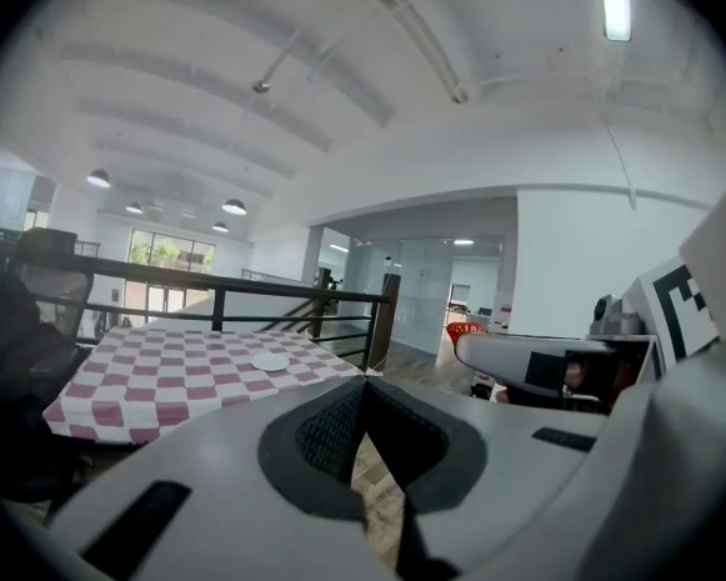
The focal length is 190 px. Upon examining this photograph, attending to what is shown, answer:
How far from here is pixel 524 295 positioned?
1210 mm

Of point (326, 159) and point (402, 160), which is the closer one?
point (402, 160)

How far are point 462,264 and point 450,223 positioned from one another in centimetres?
181.6

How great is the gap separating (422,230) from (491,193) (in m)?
2.077

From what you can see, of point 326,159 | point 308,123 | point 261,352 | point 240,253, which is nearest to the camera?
point 261,352

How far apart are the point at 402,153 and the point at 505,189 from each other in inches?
55.36

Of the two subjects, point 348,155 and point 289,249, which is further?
point 289,249

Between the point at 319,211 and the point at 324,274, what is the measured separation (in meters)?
1.200

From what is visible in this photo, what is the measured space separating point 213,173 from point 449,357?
22.903 feet

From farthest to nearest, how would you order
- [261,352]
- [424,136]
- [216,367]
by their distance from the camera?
[424,136]
[261,352]
[216,367]

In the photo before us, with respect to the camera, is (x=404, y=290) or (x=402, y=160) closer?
(x=402, y=160)

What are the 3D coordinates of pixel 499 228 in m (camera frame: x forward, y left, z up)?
(2.680, -2.294, 1.040)

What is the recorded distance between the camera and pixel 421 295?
152.66 inches

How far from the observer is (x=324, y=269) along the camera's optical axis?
9.993ft

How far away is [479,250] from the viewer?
12.314ft

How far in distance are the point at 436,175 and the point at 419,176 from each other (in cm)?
22.1

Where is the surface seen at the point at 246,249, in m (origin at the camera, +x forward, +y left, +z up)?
(5.640, 3.886, 1.363)

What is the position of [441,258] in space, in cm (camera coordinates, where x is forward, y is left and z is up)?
(365.6, -161.0, 66.0)

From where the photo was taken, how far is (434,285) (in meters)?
3.715

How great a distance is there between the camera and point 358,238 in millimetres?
4830

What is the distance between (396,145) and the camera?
7.205ft

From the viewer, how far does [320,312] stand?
3082mm

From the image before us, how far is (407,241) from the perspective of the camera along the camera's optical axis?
13.837 feet
